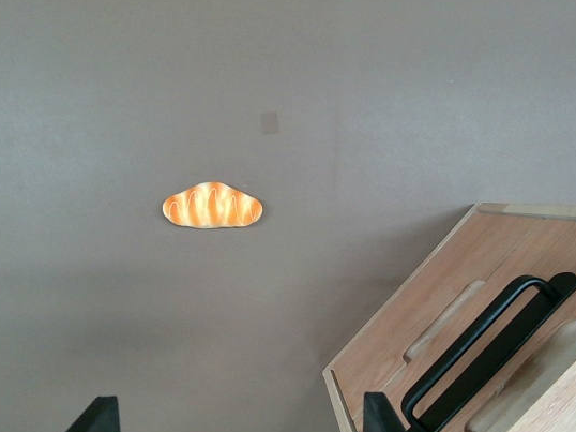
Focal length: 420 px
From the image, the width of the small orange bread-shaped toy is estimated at 6 cm.
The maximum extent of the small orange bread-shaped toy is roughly 13 cm.
